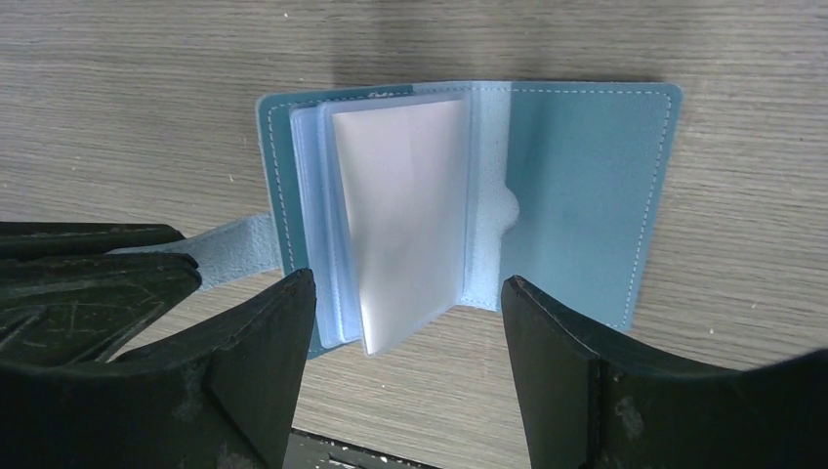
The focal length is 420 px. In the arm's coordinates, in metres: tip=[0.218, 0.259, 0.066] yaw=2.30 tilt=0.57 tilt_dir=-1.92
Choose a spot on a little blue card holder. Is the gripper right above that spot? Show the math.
Little blue card holder: at (452, 186)
Where the gripper would land: (430, 250)
Error right in the picture ≈ 0.004 m
Error up in the picture ≈ 0.024 m
Picture right, in the arm's axes = (cos(yaw), sin(yaw)) = (cos(2.30), sin(2.30)) = (-0.666, 0.746)
Picture up, in the arm's axes = (-sin(yaw), cos(yaw)) = (-0.746, -0.666)
Move = error right · picture right + error up · picture up = 0.004 · (-0.666, 0.746) + 0.024 · (-0.746, -0.666) = (-0.021, -0.013) m
Target = tip + move = (0.218, 0.259) + (-0.021, -0.013) = (0.197, 0.246) m
Length of the move = √((-0.021)² + (-0.013)²) = 0.025 m
Lined up (within 0.02 m)? 0.025 ≥ 0.02, so no
